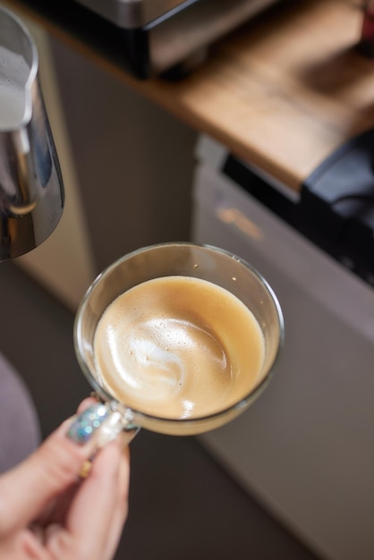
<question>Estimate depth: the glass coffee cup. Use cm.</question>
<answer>Somewhere near 44.7 centimetres.</answer>
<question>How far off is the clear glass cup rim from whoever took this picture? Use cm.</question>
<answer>About 39.9 centimetres from the camera.</answer>
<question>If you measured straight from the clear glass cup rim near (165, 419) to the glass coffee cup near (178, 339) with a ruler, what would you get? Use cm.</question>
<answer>It's about 5.8 centimetres.</answer>
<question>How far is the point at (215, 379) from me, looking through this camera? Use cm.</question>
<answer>Somewhere near 43.9 centimetres.</answer>
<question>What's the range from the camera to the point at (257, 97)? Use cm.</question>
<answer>Depth: 56.9 centimetres.</answer>
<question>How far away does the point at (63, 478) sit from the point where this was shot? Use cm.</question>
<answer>The point at (63, 478) sits about 40.8 centimetres away.</answer>
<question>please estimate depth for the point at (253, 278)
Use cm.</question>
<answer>Its depth is about 44.2 centimetres.</answer>
